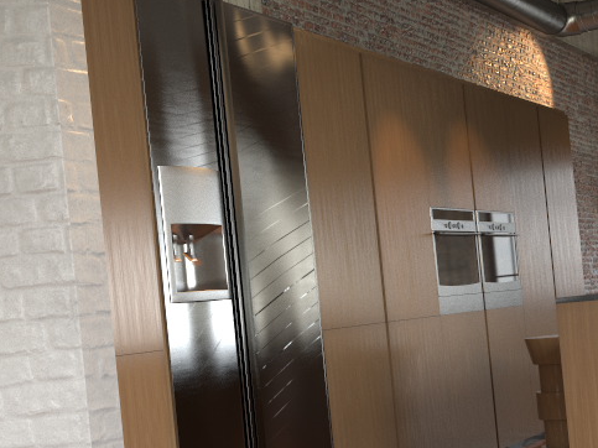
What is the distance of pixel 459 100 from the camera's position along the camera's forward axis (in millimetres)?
8934

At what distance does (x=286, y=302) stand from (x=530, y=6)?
6.89 meters

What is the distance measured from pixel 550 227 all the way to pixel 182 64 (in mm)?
5692

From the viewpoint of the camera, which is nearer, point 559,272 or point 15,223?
point 15,223

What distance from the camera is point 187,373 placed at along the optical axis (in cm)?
536

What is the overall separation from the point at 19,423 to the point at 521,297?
6659 mm

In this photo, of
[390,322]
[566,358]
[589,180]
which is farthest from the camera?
[589,180]

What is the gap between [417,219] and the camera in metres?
7.98

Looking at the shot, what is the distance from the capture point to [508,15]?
39.6 ft

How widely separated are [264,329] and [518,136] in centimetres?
469

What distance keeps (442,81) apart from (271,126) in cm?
267

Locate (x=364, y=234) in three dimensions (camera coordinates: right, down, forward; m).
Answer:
(0.42, 0.07, 7.24)

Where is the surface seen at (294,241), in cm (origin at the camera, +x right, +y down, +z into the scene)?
(-3, 11, 642)

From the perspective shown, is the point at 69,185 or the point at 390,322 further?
the point at 390,322

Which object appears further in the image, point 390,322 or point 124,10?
point 390,322

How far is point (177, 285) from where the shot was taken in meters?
5.68

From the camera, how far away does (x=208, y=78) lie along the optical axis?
231 inches

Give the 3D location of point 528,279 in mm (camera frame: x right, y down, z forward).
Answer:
(1975, 491, 9822)

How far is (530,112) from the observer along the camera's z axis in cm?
1037

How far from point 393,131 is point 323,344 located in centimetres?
189

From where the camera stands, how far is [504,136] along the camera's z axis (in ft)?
31.9

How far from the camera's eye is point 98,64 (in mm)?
5113

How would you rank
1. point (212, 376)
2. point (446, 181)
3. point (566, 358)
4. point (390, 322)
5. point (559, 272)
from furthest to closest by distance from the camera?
point (559, 272)
point (446, 181)
point (390, 322)
point (212, 376)
point (566, 358)
